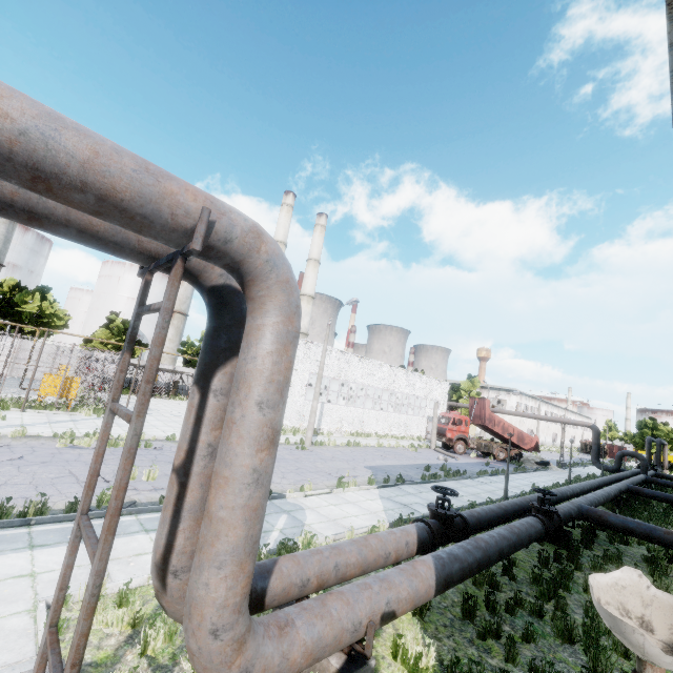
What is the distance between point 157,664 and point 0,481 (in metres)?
8.12

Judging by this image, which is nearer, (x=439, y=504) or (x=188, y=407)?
(x=188, y=407)

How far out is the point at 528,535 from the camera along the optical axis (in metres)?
8.56

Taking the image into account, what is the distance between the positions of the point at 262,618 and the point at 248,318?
325 centimetres

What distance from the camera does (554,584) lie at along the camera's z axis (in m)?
7.90

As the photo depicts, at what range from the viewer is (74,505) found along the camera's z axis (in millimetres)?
7879

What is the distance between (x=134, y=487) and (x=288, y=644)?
8.78m

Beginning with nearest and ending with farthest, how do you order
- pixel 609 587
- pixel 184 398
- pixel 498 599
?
pixel 609 587 → pixel 498 599 → pixel 184 398

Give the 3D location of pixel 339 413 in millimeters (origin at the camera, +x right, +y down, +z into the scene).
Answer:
(254, 7458, 32469)

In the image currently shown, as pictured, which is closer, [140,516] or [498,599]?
[498,599]

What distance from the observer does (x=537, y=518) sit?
965cm

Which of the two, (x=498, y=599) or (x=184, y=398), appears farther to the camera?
(x=184, y=398)

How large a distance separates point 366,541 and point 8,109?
23.0 ft

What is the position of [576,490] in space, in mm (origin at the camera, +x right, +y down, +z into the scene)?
(11860, 7604, 16609)

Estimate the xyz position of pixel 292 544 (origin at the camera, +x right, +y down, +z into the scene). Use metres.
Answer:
(-0.98, 4.65, 7.54)

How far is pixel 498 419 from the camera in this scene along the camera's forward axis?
3341 cm

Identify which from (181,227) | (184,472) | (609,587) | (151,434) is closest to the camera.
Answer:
(609,587)

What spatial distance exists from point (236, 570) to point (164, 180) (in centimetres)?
341

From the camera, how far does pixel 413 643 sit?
5258 mm

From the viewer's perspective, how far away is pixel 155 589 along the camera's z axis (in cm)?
376

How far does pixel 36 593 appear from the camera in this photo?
17.1 ft

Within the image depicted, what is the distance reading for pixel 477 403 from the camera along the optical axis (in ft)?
114

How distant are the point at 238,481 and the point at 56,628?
86.5 inches
